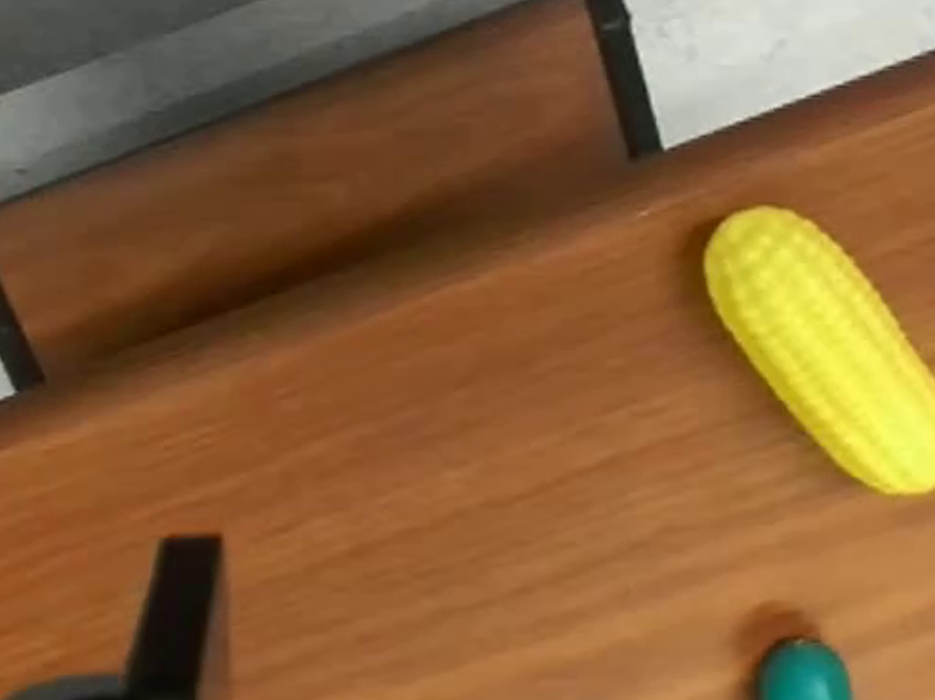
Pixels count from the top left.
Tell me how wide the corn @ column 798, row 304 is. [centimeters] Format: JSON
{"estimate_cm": 3.3}
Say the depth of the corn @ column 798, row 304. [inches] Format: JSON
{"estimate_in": 13.2}
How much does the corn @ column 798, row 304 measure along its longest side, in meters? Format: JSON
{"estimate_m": 0.089}
